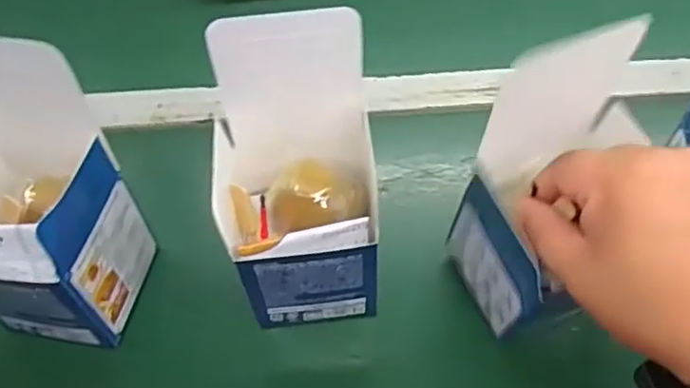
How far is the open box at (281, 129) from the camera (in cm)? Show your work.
Edges: (277, 12), (308, 323)
True size ≈ 18.8 cm
Size in the image = √((308 − 277)² + (323 − 12)²) = 313 px
Focal length ≈ 630 px
Distance from the camera = focal length × true size ÷ size in the image = 630 × 18.8 ÷ 313 = 37.8 cm
